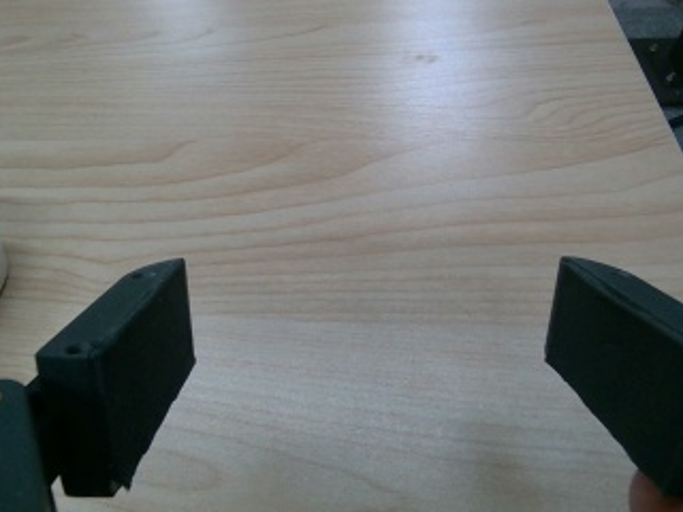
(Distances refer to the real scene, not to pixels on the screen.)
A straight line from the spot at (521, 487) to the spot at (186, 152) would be 17.3 cm long.
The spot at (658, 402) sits 7.0 cm from the camera.
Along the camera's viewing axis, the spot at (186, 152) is 20.0 cm out.
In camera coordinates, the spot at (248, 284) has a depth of 15.7 cm.
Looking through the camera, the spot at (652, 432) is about 7.1 cm away.
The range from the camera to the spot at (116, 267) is 16.5 cm.
